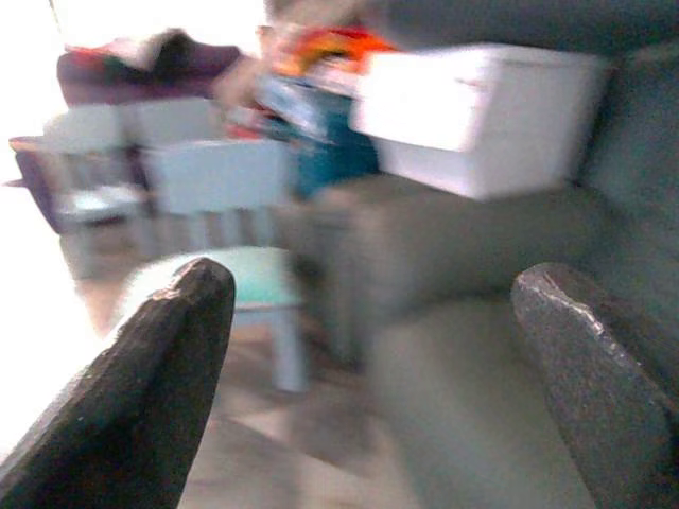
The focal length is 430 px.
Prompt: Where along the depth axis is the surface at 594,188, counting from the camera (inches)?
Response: 36.8 in

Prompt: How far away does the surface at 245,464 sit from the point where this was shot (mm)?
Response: 905 mm

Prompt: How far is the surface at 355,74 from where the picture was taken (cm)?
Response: 110.5 cm

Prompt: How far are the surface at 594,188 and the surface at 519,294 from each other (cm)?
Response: 99.6 cm

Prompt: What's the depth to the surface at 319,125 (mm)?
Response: 1027 mm

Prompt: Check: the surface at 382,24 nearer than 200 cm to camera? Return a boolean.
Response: True

